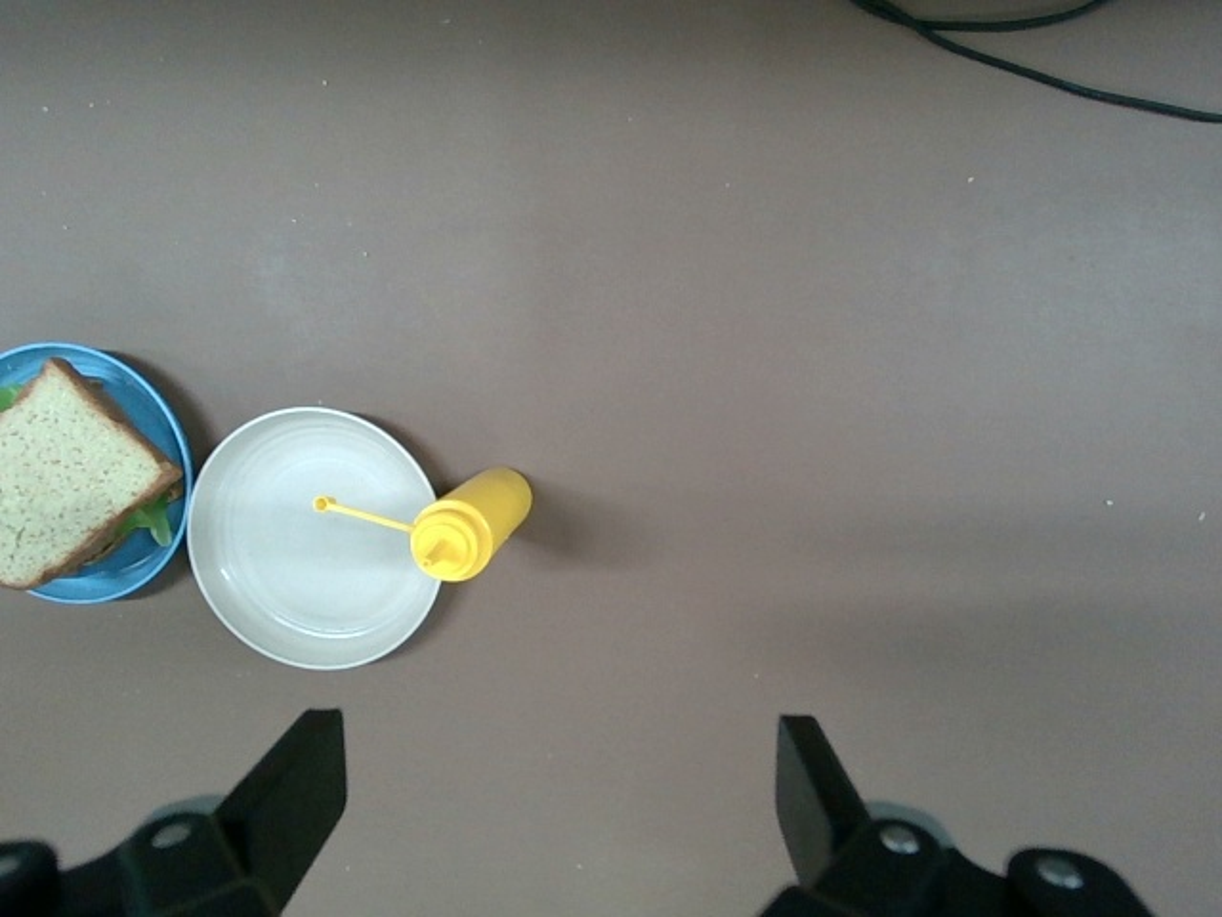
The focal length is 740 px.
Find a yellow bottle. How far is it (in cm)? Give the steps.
Position in the image: (461, 530)
Edge pixels: (445, 496), (498, 549)
Apparent size = sqrt((498 - 445)^2 + (549 - 496)^2) = 75 px
Physical size ≈ 4.4 cm
Distance = focal length * physical size / apparent size = 740 * 4.4 / 75 = 43.4 cm
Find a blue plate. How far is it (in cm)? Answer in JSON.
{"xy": [138, 558], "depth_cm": 57.2}
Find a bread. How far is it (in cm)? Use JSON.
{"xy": [79, 467], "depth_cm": 52.3}
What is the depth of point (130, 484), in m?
0.529
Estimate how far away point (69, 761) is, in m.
0.613
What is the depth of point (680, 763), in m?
0.573
